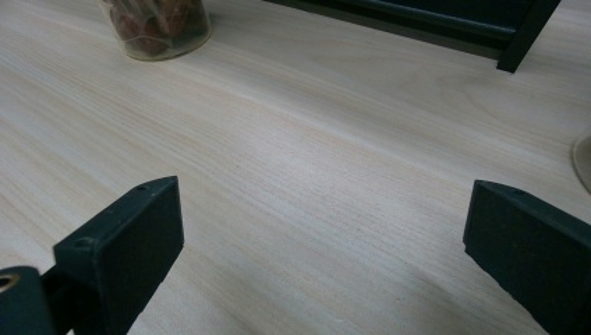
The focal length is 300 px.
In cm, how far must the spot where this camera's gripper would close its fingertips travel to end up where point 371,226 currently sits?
2.9

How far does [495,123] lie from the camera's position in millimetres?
151

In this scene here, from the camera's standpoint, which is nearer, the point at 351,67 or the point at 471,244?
the point at 471,244

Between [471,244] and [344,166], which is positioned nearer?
[471,244]

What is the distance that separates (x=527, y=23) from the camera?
0.155 m

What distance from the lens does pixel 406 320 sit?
0.328 ft

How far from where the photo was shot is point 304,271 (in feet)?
0.366

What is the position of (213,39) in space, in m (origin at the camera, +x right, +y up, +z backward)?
(-0.057, 0.090, -0.213)

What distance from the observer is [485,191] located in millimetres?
79

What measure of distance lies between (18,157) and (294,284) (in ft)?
0.511

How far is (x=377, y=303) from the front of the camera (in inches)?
4.08

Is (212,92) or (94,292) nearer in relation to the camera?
(94,292)

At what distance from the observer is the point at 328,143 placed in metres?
0.149

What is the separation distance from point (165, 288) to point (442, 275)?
100mm

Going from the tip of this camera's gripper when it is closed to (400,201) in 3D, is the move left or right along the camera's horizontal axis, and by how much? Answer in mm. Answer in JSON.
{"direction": "right", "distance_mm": 36}

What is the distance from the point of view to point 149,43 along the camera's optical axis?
19.1 cm

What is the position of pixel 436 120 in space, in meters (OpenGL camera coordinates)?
(0.072, 0.024, -0.154)

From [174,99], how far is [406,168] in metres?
0.132

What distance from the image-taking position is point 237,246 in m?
0.119

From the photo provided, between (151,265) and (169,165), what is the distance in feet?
0.285

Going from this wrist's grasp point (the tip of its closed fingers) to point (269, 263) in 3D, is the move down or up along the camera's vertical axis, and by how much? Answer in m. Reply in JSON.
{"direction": "down", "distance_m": 0.030}

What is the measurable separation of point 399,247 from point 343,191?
3.2 centimetres

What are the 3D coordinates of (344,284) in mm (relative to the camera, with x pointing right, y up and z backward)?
(18, -42, -108)

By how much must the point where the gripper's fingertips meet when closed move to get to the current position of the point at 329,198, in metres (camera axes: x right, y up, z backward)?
(0.006, -0.007, -0.017)

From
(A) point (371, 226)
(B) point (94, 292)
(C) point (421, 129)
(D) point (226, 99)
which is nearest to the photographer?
(B) point (94, 292)

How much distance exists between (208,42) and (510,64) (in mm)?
190

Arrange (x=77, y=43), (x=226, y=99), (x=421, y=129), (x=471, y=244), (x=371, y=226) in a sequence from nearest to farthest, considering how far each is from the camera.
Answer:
(x=471, y=244), (x=371, y=226), (x=421, y=129), (x=226, y=99), (x=77, y=43)
